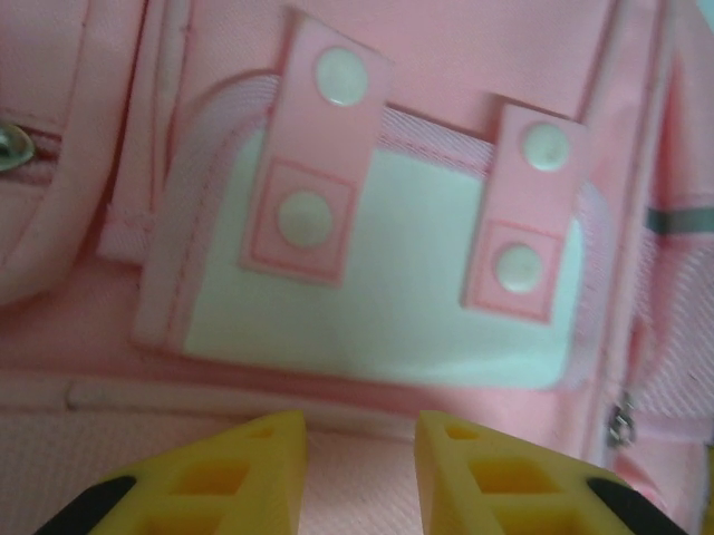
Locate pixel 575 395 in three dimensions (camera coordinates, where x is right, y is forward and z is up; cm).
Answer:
(6.7, 13.2, -3.8)

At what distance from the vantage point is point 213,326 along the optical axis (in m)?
0.094

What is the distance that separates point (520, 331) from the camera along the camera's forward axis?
120mm

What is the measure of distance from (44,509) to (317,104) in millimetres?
97

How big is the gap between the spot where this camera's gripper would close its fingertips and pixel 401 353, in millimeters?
23

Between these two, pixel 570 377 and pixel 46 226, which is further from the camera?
pixel 570 377

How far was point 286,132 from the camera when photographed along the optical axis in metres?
0.097

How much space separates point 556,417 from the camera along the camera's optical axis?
13.2cm

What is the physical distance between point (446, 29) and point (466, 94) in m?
0.018

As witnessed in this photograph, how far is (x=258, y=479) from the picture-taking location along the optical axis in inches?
2.51

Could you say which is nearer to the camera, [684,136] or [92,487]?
[92,487]

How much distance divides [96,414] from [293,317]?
43mm

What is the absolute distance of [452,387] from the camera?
11.6 cm

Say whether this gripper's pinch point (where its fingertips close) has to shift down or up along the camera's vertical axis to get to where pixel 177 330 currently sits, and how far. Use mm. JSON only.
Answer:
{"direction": "up", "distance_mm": 22}

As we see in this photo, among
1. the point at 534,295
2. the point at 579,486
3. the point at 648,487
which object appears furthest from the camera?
the point at 648,487

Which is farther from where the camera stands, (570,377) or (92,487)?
(570,377)

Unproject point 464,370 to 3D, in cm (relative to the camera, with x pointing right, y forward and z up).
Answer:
(2.9, 11.6, -2.6)

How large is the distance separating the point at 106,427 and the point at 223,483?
1.15 inches

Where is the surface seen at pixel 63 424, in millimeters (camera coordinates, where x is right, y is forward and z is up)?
(-54, 81, -29)

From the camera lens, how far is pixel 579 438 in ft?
0.429

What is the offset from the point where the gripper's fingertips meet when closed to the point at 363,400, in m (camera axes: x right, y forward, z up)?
(0.001, 0.014, 0.002)

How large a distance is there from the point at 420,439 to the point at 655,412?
10.9cm

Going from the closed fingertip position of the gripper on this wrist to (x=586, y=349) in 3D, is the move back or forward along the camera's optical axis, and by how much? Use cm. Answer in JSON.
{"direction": "forward", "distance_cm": 3.7}

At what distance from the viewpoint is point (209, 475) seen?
0.071m

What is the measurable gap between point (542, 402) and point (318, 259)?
8.2 centimetres

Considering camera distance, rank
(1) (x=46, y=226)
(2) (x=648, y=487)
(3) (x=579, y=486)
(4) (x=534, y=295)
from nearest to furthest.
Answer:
(3) (x=579, y=486), (1) (x=46, y=226), (4) (x=534, y=295), (2) (x=648, y=487)

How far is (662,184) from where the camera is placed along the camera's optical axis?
15.8 centimetres
